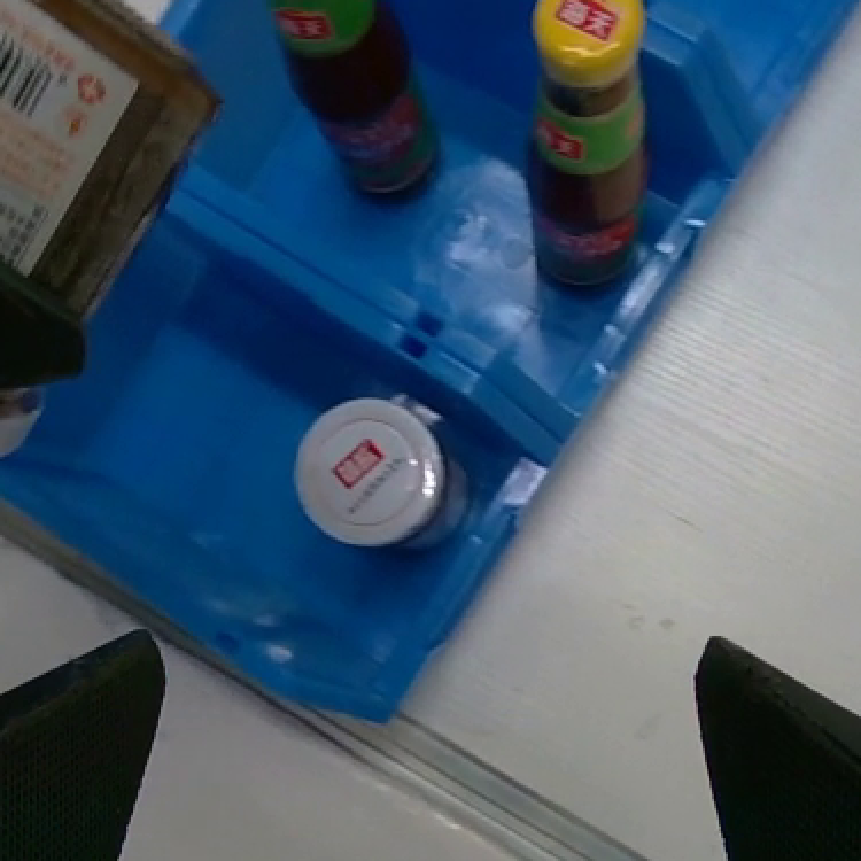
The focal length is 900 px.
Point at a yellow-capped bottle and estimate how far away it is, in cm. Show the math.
Position in the image: (588, 159)
Edges: (533, 138), (641, 138)
Apparent size = 641 - 533 = 108 px
Actual size ≈ 3.9 cm
Depth = focal length * actual size / apparent size = 900 * 3.9 / 108 = 32.5 cm
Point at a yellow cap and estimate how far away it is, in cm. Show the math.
Position in the image: (588, 33)
Edges: (536, 40), (639, 40)
Apparent size = 639 - 536 = 103 px
Actual size ≈ 3.1 cm
Depth = focal length * actual size / apparent size = 900 * 3.1 / 103 = 27.1 cm
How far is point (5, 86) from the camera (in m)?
0.152
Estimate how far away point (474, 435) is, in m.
0.425
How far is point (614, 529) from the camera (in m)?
0.453
